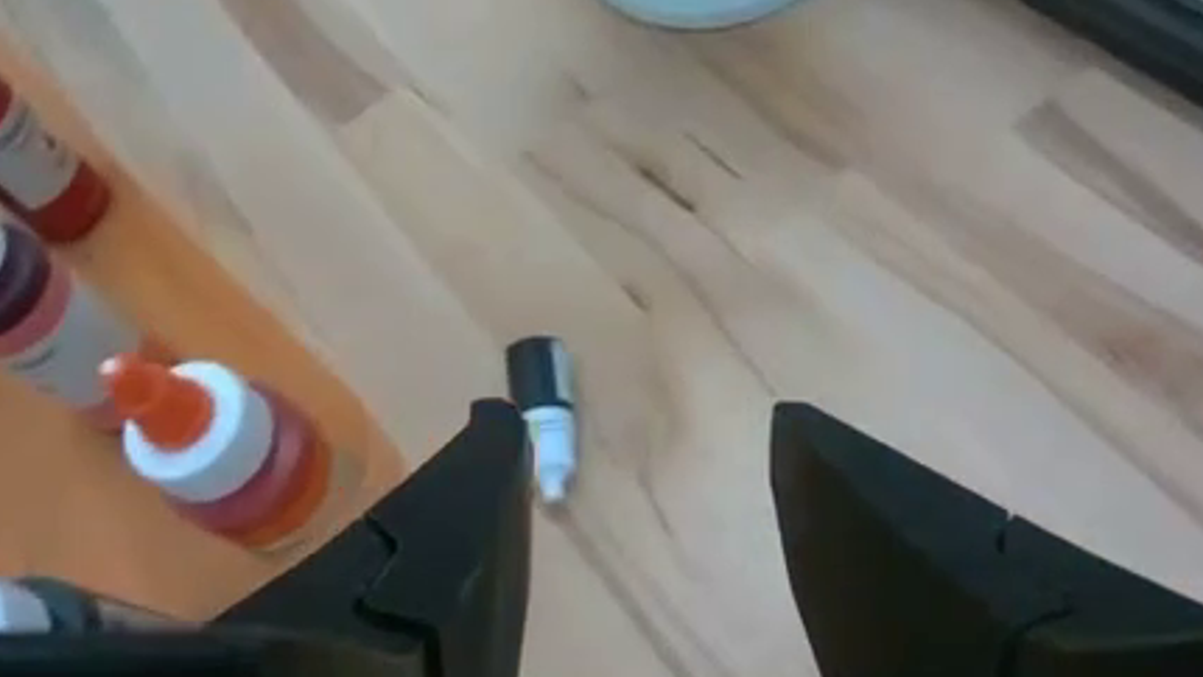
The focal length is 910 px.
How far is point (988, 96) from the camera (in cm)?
31.2
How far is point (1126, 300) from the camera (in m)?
0.27
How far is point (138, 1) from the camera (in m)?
0.42
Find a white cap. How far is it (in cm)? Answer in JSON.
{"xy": [200, 471], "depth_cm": 18.7}
